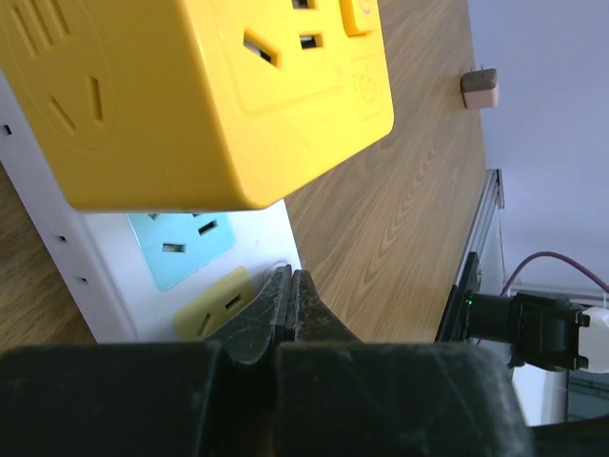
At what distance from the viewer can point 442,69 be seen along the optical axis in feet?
1.394

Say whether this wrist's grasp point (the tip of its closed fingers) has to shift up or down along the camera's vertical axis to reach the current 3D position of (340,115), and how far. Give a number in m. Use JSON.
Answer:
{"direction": "up", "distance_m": 0.044}

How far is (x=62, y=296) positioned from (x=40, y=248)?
1.6cm

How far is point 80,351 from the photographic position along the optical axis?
0.112 feet

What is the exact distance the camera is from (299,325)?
88mm

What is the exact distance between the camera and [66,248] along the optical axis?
0.096m

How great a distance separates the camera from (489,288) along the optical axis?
0.694 meters

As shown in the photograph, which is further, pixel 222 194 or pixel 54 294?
pixel 54 294

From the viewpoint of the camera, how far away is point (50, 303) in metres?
0.111

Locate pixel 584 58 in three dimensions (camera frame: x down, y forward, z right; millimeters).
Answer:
(-246, 518, 390)

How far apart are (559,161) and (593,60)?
0.545ft

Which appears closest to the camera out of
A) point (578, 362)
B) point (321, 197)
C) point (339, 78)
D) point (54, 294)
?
point (339, 78)

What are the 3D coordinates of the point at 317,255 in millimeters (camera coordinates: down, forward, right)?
(13, 228, 6)

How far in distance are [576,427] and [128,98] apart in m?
0.180

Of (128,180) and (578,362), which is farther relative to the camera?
(578,362)

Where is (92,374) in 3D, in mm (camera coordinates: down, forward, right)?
(12, 33, -19)

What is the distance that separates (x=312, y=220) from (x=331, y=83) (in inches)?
5.57

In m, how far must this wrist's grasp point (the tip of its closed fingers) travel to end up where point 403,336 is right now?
0.241

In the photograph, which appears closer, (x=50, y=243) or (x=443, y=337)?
(x=50, y=243)

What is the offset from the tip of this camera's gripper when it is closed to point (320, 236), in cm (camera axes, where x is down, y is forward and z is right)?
(-1.5, 8.0, 1.4)

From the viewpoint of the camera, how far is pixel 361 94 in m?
0.095

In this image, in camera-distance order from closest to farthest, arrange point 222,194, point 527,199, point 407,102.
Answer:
point 222,194 → point 407,102 → point 527,199

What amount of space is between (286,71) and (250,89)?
0.039ft

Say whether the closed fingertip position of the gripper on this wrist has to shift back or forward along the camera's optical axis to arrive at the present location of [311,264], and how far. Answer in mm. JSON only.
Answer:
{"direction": "forward", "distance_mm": 74}

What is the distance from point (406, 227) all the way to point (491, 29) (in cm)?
39.2

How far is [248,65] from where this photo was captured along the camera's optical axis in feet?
0.204

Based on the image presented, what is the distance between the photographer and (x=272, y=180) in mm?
68
